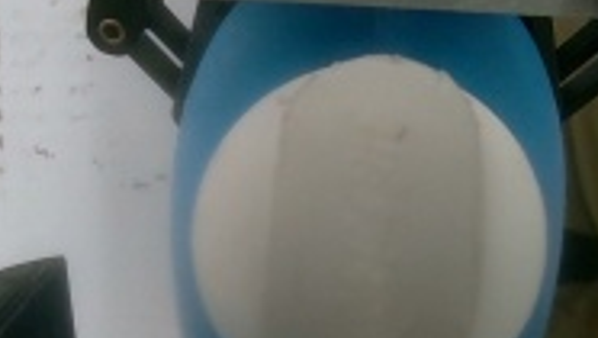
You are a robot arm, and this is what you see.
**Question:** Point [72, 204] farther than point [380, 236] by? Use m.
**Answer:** 0.220 meters

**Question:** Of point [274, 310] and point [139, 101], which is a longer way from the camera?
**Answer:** point [139, 101]

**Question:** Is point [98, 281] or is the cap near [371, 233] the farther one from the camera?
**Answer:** point [98, 281]

